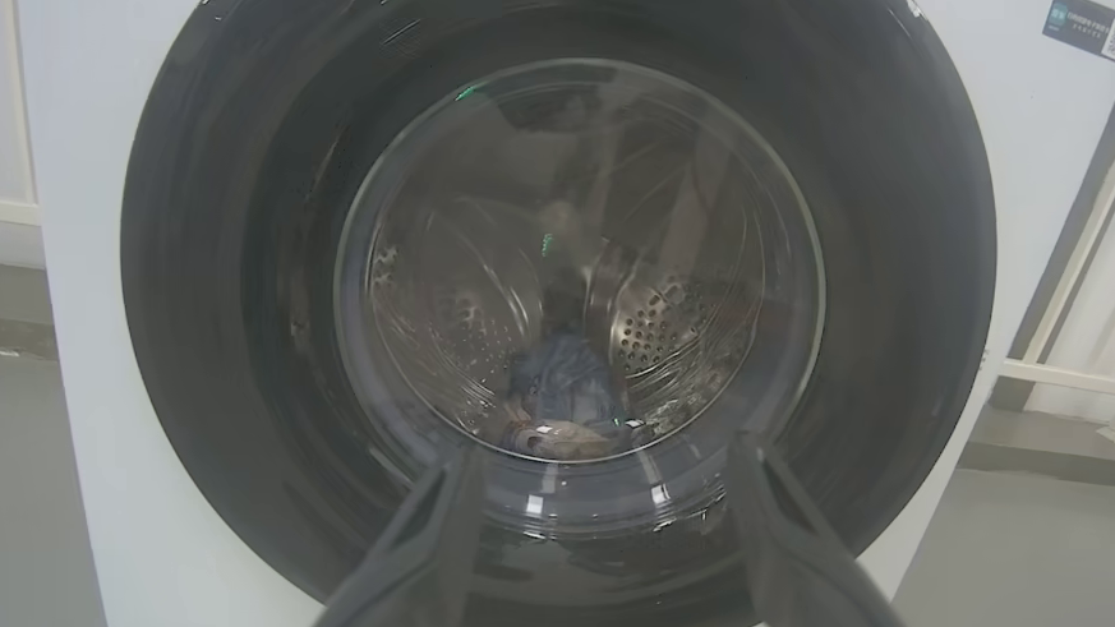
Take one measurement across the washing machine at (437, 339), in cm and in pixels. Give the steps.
True span ≈ 59.0 cm
Endpoints: (59, 339), (1009, 339)
Apparent span = 1009 - 59 = 950 px
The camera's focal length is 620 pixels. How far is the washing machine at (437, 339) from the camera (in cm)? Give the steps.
Depth = focal length · true span / apparent span = 620 · 59.0 / 950 = 38.5 cm
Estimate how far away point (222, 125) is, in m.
0.28
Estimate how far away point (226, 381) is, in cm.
33.0
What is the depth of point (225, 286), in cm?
31.4
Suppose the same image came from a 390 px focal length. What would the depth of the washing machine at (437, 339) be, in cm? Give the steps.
Depth = focal length · true span / apparent span = 390 · 59.0 / 950 = 24.2 cm
